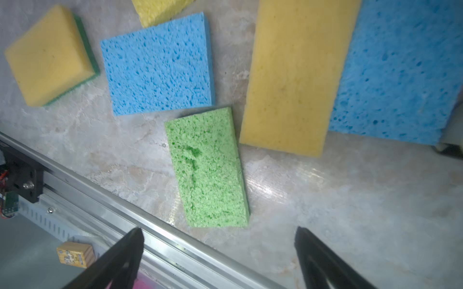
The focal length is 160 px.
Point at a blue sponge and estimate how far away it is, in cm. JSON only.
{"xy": [158, 60], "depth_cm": 16.8}
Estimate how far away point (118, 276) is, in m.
0.07
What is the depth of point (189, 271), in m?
0.23
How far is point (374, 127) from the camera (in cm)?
13.4
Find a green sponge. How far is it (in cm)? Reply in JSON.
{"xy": [203, 147], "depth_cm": 17.2}
